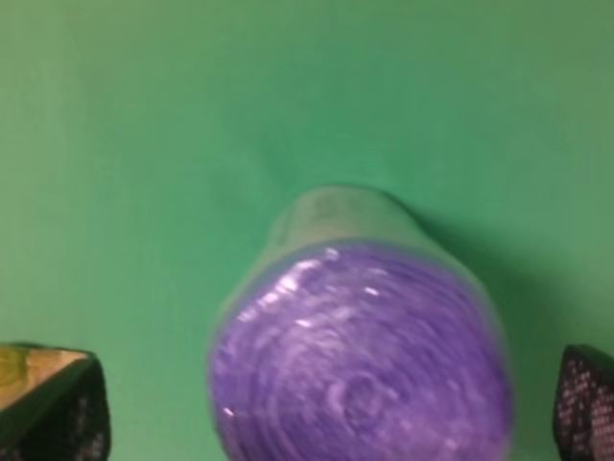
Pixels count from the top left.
the depth at pixel x=555, y=56? No need to be exact.
Answer: 0.22 m
How far away from the viewer does pixel x=531, y=54 sit? No need to be exact.
Answer: 0.22 m
camera to pixel x=593, y=121 distance pls
No need to be exact.
Answer: 0.22 m
camera to pixel x=44, y=34 distance pls
No need to be exact.
Answer: 0.22 m
does the camera sit more than 0.5 m from pixel x=52, y=85
(yes/no)
Answer: no
How far is pixel x=179, y=239 from where the picture was taken? No need to be exact.
Answer: 0.23 m
